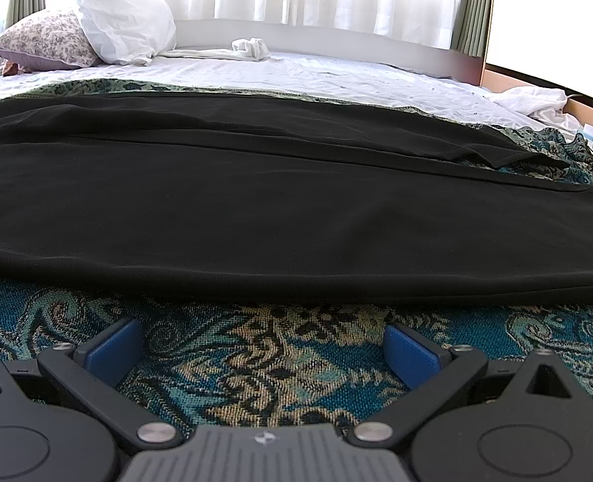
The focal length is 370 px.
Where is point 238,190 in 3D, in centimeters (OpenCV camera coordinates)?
(-3.9, -3.4, 25.2)

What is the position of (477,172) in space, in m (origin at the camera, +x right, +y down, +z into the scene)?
(0.189, -0.070, 0.349)

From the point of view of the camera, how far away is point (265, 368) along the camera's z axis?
133mm

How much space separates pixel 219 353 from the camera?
13.7 cm

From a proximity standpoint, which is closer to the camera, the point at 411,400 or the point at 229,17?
the point at 411,400

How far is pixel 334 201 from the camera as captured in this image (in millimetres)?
255

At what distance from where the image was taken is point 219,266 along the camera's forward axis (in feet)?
0.592

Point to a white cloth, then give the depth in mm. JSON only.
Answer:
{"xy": [251, 49], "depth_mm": 1184}

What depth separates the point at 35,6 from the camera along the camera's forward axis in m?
1.197

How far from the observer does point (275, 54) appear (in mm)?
1510

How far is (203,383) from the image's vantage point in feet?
0.401

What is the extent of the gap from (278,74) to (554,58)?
1.006m

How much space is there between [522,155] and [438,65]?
4.908 feet

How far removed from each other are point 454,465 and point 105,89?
2.245 ft

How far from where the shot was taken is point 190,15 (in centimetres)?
144.4

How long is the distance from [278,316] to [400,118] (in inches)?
17.02

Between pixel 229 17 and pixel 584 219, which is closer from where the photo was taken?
pixel 584 219

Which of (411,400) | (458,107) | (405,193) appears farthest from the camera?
(458,107)

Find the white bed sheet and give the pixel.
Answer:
(321, 73)
